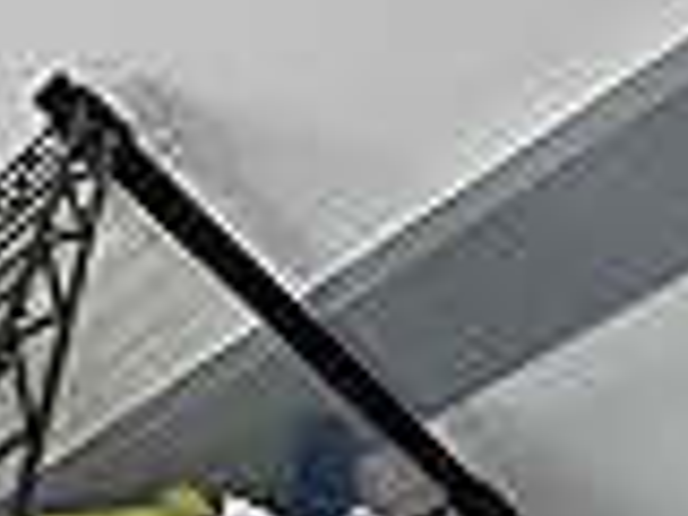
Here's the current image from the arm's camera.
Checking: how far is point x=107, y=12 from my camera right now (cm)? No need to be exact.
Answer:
41 cm
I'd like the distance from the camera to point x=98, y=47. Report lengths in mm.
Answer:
419 mm
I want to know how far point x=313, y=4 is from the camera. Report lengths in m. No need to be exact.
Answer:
0.42 m
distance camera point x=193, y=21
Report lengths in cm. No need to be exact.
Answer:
42 cm
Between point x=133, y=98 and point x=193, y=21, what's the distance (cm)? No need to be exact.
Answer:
6 cm
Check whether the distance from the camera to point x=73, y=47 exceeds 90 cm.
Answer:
nope
